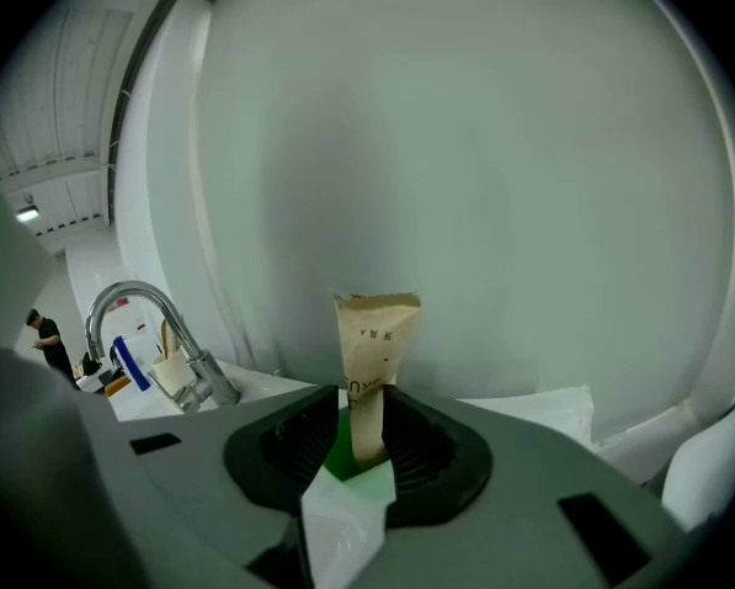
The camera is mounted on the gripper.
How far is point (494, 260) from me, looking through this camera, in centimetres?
about 23.2 cm
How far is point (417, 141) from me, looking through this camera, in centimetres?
about 21.0 cm
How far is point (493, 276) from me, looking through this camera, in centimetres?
about 23.9 cm
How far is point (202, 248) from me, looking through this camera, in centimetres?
about 42.8 cm
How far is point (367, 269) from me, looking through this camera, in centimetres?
about 30.0 cm
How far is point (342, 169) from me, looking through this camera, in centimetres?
about 25.6 cm
